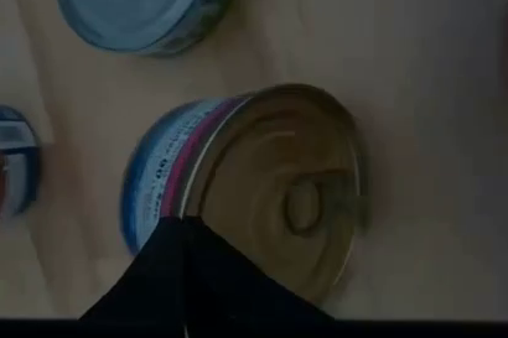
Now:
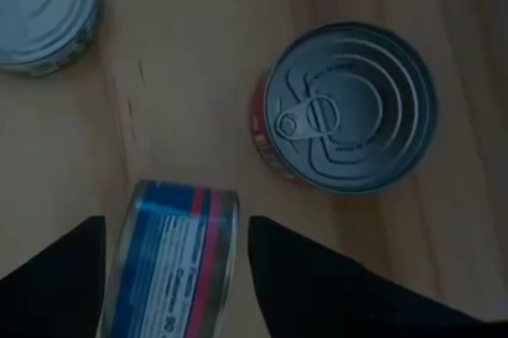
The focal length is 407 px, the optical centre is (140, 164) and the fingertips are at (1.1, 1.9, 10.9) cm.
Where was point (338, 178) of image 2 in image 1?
out of view
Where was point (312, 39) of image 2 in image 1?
out of view
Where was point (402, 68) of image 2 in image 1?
out of view
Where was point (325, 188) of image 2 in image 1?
out of view
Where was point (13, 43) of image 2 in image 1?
[134, 28]
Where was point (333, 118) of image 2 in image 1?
out of view
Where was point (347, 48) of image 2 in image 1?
out of view
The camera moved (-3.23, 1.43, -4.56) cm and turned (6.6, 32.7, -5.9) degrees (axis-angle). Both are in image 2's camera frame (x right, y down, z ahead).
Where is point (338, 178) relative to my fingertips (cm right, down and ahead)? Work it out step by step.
Match in image 1: out of view, so can't triangulate
Estimated depth ≈ 19.7 cm
Right of the camera = (x − centre x) × depth / focal length = (338 − 140) × 19.7 / 407 = 9.6 cm
Down from the camera = (y − centre y) × depth / focal length = (178 − 164) × 19.7 / 407 = 0.7 cm
From the fingertips = (right, down, depth) − fingertips = (9.6, 0.7, 19.7) − (1.1, 1.9, 10.9) = (8.5, -1.2, 8.8) cm
Would the fingertips close on that exact spot? no
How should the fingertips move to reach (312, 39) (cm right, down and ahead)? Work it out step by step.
Match in image 1: out of view, so can't triangulate
Estimated depth ≈ 20.0 cm
Right of the camera = (x − centre x) × depth / focal length = (312 − 140) × 20.0 / 407 = 8.5 cm
Down from the camera = (y − centre y) × depth / focal length = (39 − 164) × 20.0 / 407 = -6.1 cm
From the fingertips = (right, down, depth) − fingertips = (8.5, -6.1, 20.0) − (1.1, 1.9, 10.9) = (7.4, -8.0, 9.1) cm
Would the fingertips close on that exact spot? no
